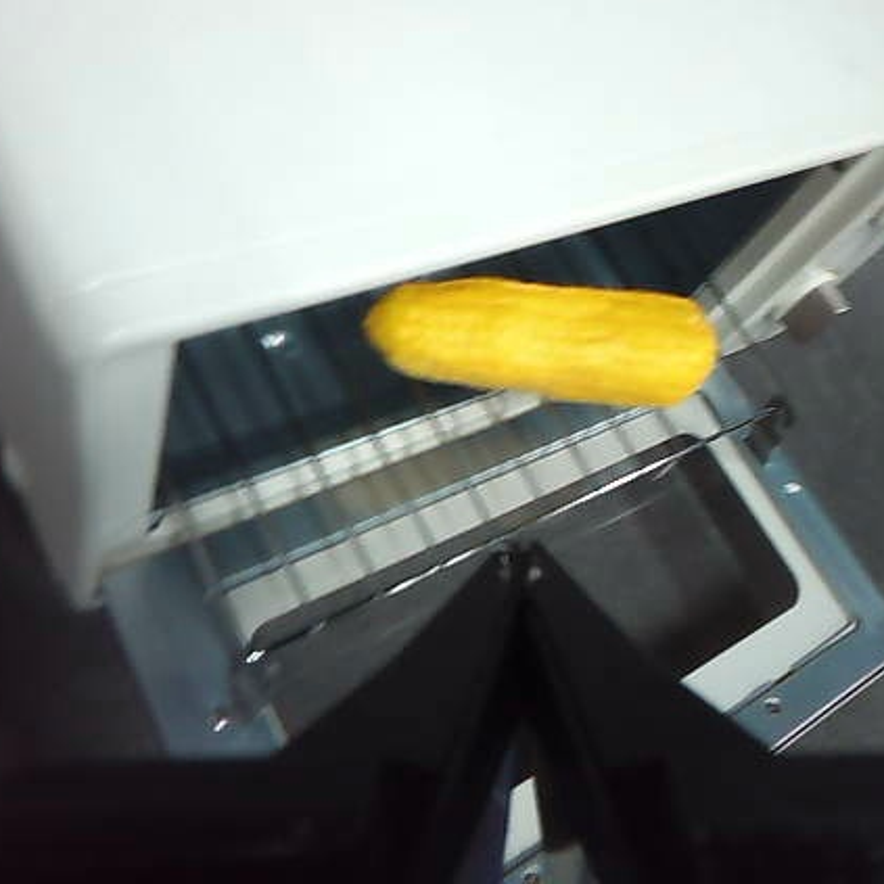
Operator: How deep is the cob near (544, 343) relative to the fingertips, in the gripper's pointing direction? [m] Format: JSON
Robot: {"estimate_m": 0.179}
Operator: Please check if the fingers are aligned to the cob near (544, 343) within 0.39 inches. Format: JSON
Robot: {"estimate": false}
